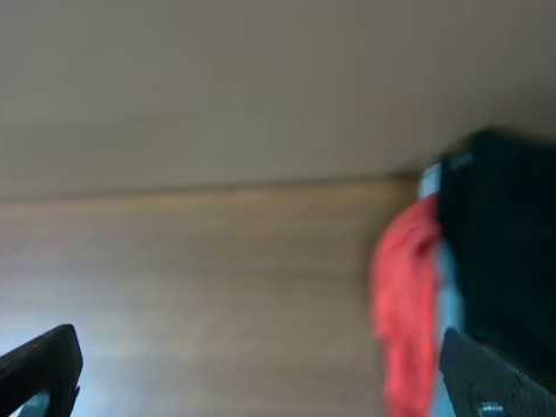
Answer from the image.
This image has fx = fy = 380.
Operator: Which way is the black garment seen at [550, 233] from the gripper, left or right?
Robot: Should be right.
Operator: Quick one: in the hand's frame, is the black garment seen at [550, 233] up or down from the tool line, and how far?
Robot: Go 6.6 centimeters down.
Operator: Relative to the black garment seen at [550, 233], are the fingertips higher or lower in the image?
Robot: In the image, the fingertips appear lower than the black garment seen at [550, 233].
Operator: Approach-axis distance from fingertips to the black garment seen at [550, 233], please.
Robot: Around 18.2 centimeters forward.
